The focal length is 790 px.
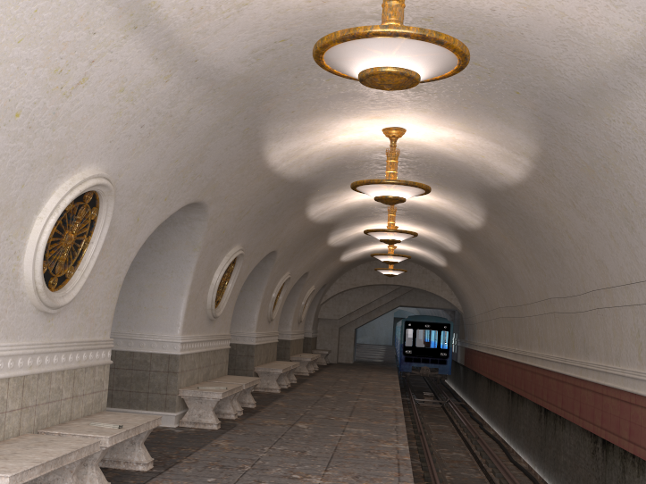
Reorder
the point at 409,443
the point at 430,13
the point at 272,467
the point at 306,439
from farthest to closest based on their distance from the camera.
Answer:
the point at 409,443 → the point at 306,439 → the point at 272,467 → the point at 430,13

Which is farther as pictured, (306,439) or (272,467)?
(306,439)

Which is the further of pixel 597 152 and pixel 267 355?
pixel 267 355

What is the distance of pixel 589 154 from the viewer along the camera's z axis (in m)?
7.74

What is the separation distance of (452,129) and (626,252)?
8.12 feet

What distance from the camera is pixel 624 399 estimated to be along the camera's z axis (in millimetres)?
9353

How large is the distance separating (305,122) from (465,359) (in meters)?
21.2

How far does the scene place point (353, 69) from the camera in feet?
16.7

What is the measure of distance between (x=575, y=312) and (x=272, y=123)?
5653mm

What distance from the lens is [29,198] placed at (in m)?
5.61

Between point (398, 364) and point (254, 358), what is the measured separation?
1954 cm

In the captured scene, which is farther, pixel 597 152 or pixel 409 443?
pixel 409 443

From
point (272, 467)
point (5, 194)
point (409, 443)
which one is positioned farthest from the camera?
point (409, 443)

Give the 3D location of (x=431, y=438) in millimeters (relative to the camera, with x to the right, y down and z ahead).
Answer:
(2619, 4777, 19130)

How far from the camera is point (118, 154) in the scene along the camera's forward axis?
654cm

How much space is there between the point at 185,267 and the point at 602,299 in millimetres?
5409

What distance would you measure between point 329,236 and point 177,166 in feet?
35.6

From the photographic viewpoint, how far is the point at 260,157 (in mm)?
9588

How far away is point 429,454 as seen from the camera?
1482 centimetres

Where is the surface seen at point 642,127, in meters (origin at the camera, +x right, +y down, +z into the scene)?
(2.53, -0.91, 6.37)

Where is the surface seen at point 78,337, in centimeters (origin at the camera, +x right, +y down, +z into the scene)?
(-223, 87, 714)

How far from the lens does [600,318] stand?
10.3m

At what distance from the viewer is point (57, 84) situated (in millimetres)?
5095
